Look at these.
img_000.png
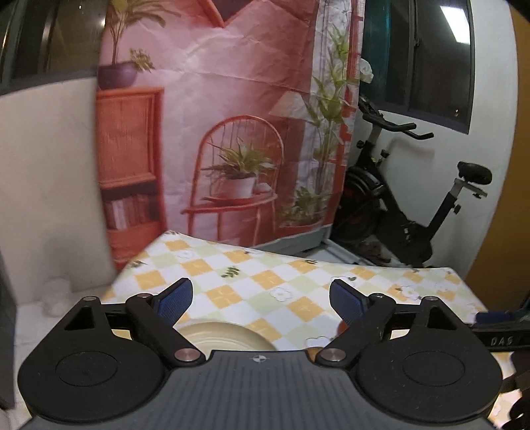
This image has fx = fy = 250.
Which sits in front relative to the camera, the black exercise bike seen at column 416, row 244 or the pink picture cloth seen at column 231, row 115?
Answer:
pink picture cloth
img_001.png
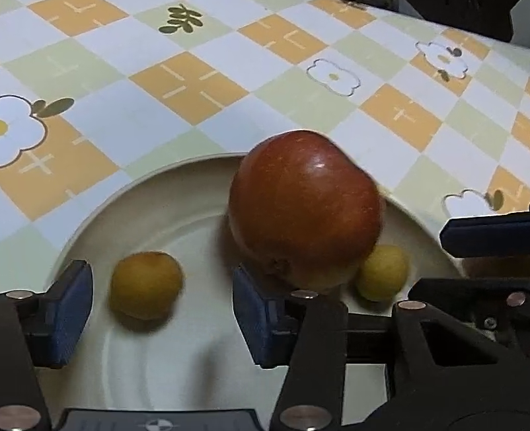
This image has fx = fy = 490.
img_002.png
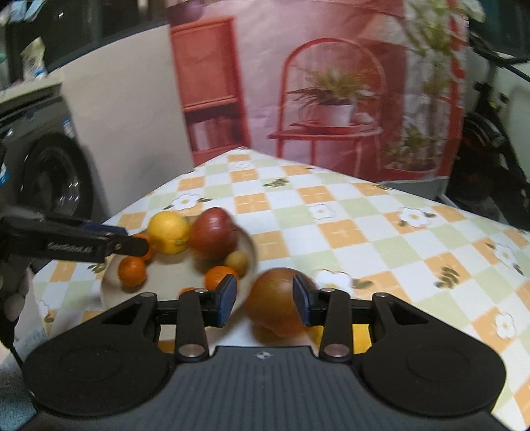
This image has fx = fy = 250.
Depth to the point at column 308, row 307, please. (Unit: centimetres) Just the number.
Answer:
9.7
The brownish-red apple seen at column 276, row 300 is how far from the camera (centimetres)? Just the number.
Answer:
18.7
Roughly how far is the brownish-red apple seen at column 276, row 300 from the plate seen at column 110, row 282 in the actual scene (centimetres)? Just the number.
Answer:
20.5
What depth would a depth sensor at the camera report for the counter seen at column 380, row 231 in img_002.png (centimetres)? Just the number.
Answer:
31.9
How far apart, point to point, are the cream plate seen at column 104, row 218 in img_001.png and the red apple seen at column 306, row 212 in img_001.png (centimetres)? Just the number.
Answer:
7.9
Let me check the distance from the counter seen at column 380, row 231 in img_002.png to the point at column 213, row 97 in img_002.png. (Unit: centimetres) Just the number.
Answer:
65.2
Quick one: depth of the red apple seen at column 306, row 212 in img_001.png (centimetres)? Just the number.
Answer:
18.7
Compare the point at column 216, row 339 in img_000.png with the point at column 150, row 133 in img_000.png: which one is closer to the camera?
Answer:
point at column 216, row 339 in img_000.png
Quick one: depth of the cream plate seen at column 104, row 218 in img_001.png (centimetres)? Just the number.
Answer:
18.9
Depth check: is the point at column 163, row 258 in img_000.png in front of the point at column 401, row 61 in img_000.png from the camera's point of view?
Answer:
yep
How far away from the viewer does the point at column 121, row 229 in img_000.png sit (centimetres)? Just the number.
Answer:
73.3
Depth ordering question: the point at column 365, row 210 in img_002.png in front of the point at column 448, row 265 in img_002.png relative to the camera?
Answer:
nope
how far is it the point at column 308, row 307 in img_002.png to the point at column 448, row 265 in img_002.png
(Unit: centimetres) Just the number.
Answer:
27.0
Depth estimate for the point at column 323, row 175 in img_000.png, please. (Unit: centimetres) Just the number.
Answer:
127.3
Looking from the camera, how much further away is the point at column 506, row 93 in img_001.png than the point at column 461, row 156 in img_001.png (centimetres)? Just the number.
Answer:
9.6
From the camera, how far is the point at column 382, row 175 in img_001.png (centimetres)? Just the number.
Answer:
30.0
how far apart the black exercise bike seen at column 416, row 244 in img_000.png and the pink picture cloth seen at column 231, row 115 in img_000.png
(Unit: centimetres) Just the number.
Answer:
114.1
